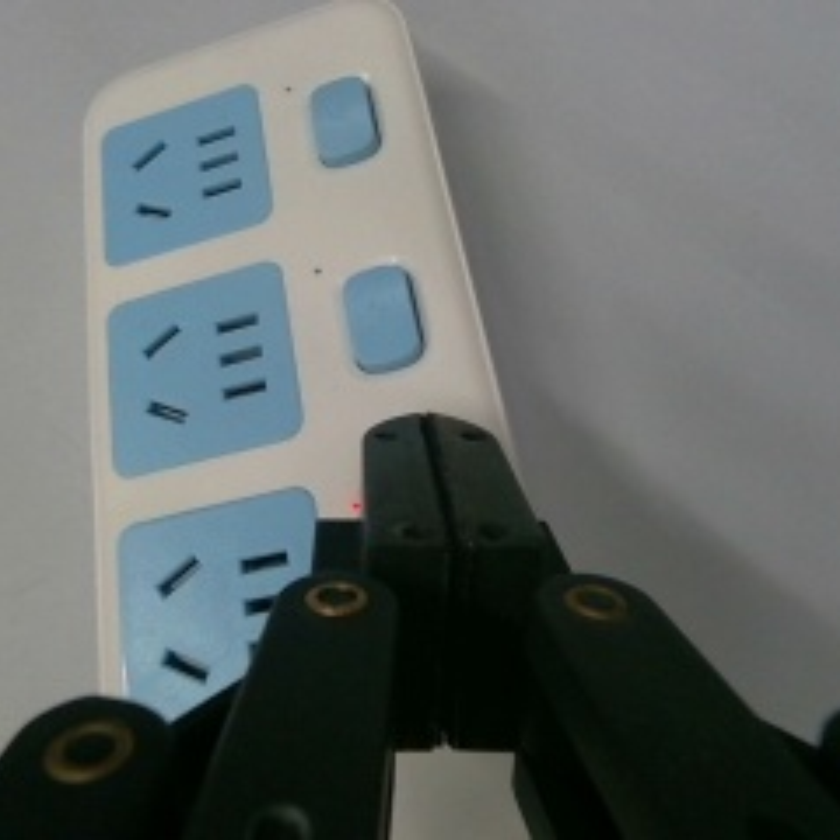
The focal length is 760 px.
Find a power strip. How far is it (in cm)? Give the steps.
Location: (201, 316)
Edges: (93, 365), (485, 349)
Size in pixels = √((485 - 93)² + (365 - 349)²) = 392 px
True size ≈ 7.0 cm
Distance = focal length × true size / size in pixels = 760 × 7.0 / 392 = 13.6 cm
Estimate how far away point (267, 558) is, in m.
0.117
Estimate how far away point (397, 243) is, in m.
0.129
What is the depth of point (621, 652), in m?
0.063
